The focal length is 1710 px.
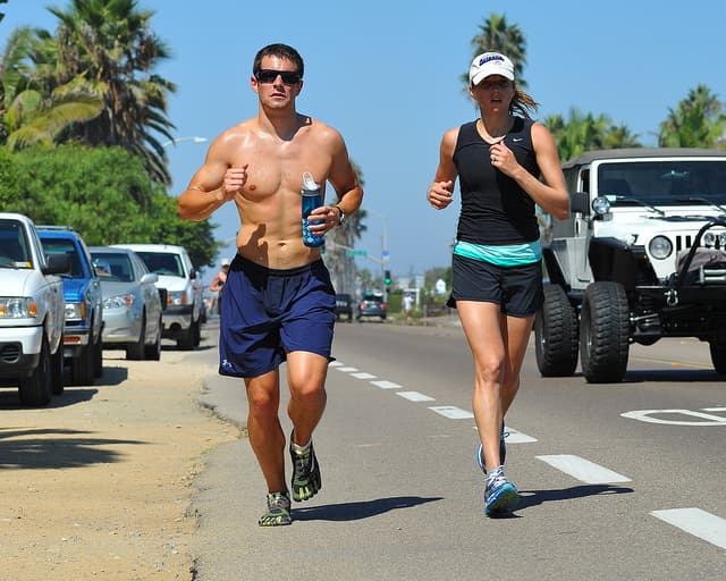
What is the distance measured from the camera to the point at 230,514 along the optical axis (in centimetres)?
820

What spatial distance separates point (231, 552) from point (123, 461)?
396cm

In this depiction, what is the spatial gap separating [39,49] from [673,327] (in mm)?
49702

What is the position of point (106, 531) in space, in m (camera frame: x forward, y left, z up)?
(7.69, 1.15, -1.08)

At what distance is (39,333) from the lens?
578 inches

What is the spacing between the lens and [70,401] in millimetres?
16453

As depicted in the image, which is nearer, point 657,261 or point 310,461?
point 310,461

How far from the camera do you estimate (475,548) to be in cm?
692

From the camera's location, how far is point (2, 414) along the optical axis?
47.9 ft

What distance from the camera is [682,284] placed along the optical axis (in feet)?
53.5

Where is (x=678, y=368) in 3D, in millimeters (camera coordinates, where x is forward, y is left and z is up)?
(21188, -3912, -962)

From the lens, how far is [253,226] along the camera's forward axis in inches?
306

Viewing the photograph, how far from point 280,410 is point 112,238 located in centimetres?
3959

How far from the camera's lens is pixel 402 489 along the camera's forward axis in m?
9.03

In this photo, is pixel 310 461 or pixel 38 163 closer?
pixel 310 461

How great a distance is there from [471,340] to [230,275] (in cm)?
124

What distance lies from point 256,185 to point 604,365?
9.59 meters

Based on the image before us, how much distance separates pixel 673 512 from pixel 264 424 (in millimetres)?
1886

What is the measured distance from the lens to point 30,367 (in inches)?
577

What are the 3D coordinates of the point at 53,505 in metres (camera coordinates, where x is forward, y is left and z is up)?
(8.59, 1.55, -1.08)

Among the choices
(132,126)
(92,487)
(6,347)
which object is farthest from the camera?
(132,126)

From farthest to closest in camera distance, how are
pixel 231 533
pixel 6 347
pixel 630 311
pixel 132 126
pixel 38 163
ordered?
pixel 132 126
pixel 38 163
pixel 630 311
pixel 6 347
pixel 231 533

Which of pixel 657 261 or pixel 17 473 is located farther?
pixel 657 261
